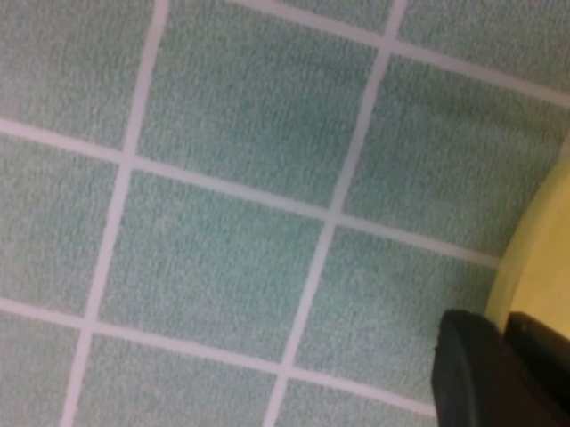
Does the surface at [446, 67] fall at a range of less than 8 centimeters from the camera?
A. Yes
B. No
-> B.
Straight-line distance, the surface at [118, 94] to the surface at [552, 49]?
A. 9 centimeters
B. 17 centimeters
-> A.
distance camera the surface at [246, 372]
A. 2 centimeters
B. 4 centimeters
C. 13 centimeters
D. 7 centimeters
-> C.
